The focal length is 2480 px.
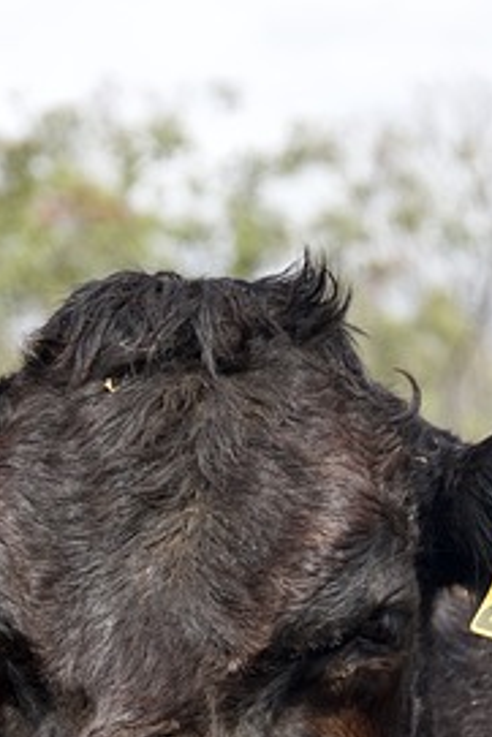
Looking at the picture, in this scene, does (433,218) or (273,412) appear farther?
(433,218)

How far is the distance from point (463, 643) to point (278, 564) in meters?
1.30

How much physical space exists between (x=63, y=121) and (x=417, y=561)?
1555 centimetres

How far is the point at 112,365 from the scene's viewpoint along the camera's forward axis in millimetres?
4443

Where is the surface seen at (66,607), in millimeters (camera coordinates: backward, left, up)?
(-4027, 293, -389)

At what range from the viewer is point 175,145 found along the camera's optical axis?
18182 millimetres

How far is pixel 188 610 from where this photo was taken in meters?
3.97

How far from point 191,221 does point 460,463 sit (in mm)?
12948

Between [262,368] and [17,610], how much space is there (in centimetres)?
69

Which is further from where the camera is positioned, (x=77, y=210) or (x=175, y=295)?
(x=77, y=210)

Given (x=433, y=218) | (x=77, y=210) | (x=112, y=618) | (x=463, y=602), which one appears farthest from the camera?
(x=433, y=218)

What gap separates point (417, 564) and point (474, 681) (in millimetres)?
751

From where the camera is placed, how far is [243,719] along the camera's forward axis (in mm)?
3972

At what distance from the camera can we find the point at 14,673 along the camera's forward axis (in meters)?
4.10

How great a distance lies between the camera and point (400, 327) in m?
25.0

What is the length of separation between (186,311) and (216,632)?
0.78 m

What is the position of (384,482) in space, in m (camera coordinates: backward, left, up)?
(-4.44, -0.25, -0.20)

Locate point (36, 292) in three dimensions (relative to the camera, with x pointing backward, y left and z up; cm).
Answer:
(-1674, 141, 51)

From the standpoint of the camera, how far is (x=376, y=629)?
423 centimetres

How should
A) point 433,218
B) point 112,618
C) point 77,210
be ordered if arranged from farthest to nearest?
point 433,218, point 77,210, point 112,618

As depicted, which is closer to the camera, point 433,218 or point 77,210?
point 77,210

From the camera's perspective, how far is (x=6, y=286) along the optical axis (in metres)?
16.6

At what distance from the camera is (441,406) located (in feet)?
85.1
